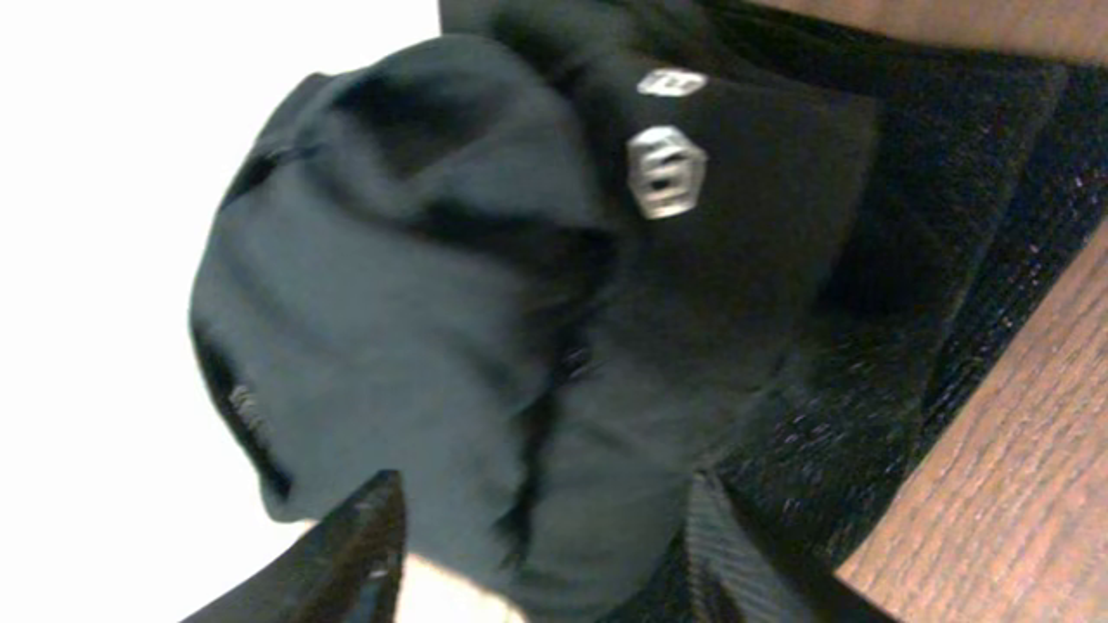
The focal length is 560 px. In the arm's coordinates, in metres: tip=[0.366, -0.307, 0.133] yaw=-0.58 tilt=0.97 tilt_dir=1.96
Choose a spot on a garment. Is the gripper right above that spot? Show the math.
Garment: pixel (497, 336)
Going straight down, the gripper lands at: (837, 443)
Error right in the image ≈ -0.054 m
Error up in the image ≈ 0.031 m
Image right, in the arm's axes = (cos(yaw), sin(yaw)) = (cos(-0.58), sin(-0.58)) = (0.836, -0.548)
Image up, in the arm's axes = (-sin(yaw), cos(yaw)) = (0.548, 0.836)
Move = error right × image right + error up × image up = -0.054 × (0.836, -0.548) + 0.031 × (0.548, 0.836) = (-0.028, 0.056) m
Goal = tip + move = (0.366, -0.307) + (-0.028, 0.056) = (0.338, -0.251) m
Length of the move = √((-0.028)² + 0.056²) = 0.063 m
Lined up (within 0.02 m)? 0.063 ≥ 0.02, so no
